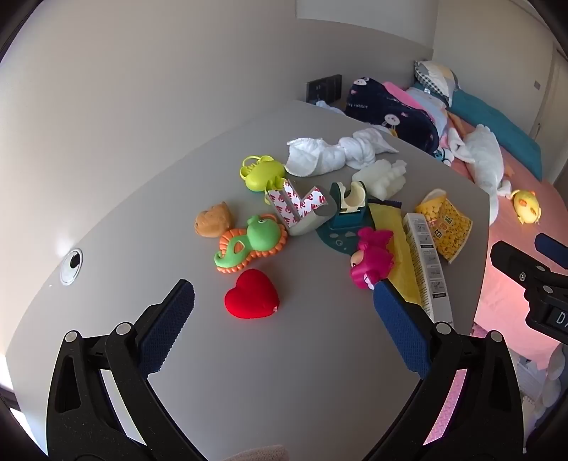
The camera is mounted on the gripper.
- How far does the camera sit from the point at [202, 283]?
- 211mm
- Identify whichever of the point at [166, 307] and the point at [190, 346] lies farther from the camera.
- the point at [190, 346]
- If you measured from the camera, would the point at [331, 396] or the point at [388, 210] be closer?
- the point at [331, 396]
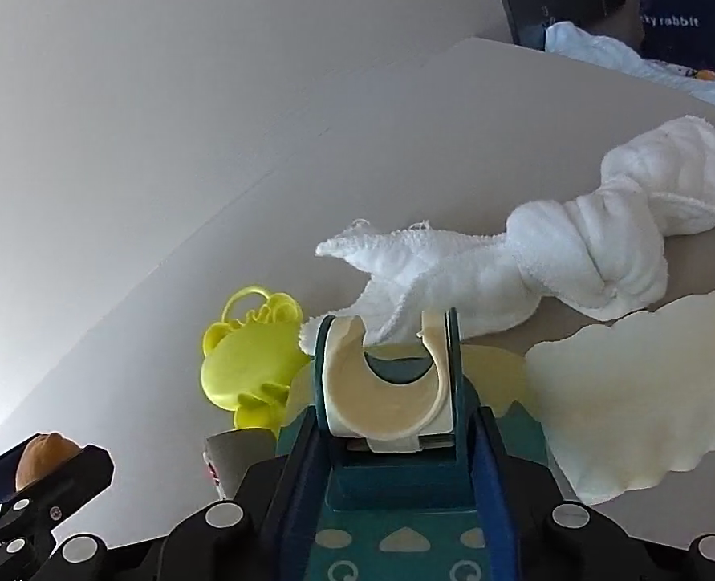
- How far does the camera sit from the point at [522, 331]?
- 186mm
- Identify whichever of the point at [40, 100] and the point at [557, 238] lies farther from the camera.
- the point at [40, 100]
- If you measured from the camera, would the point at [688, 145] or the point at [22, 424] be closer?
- the point at [688, 145]
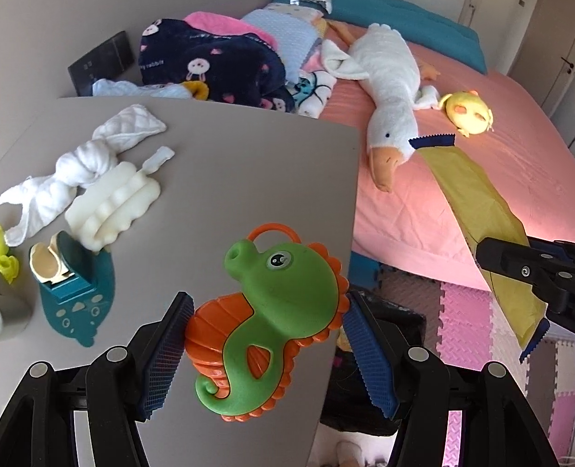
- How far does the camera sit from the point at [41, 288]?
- 177mm
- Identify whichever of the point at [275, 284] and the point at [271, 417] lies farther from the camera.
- the point at [271, 417]
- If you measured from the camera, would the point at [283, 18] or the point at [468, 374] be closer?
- the point at [468, 374]
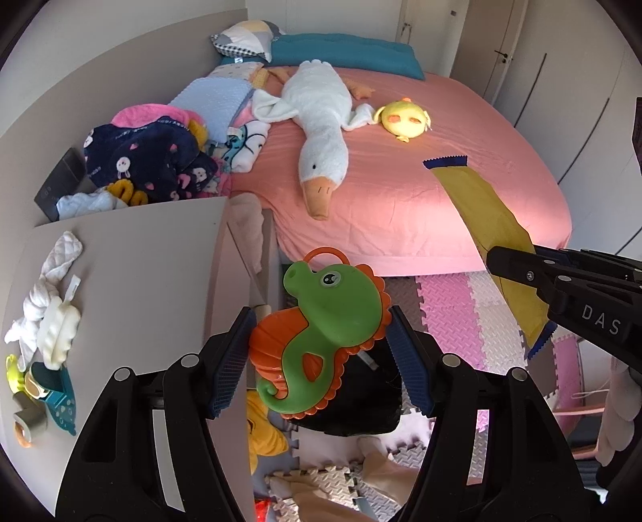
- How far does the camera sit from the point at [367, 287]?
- 104mm
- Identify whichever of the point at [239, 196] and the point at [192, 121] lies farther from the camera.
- the point at [239, 196]
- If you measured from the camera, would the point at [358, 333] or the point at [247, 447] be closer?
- the point at [358, 333]
